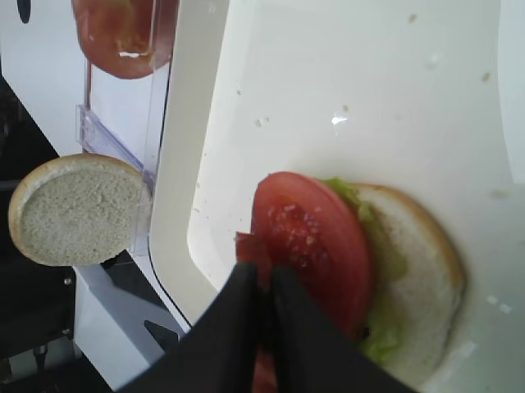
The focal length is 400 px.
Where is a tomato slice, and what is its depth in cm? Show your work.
Position in the image: (308, 231)
Edge pixels: (258, 187), (372, 293)
Apparent size = √((372 - 258)² + (293 - 187)²) = 156 px
Physical size ≈ 5.8 cm
Depth = focal length · physical size / apparent size = 400 · 5.8 / 156 = 14.9 cm
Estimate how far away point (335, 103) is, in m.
0.166
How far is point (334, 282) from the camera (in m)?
0.135
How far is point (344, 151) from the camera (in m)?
0.166
